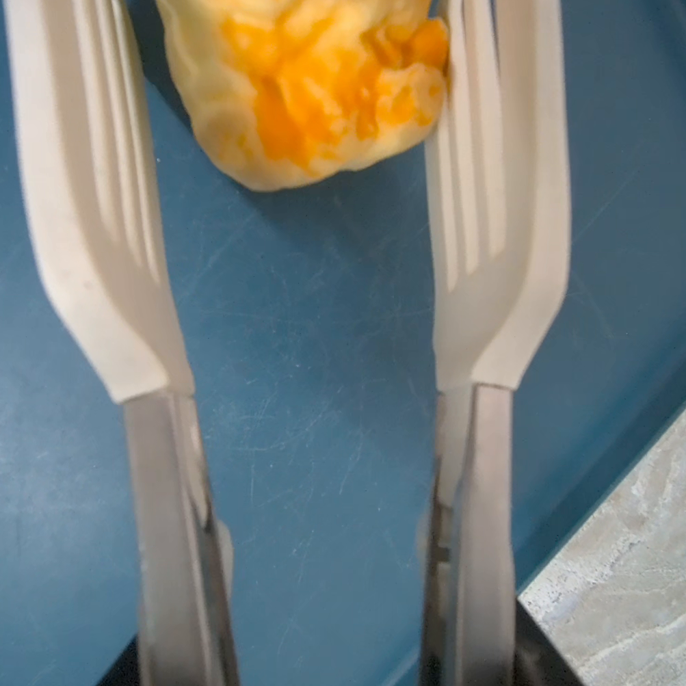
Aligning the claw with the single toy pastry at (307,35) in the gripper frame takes 0.00 metres left and 0.09 metres up.
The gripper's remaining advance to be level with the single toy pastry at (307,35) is 0.03 metres.
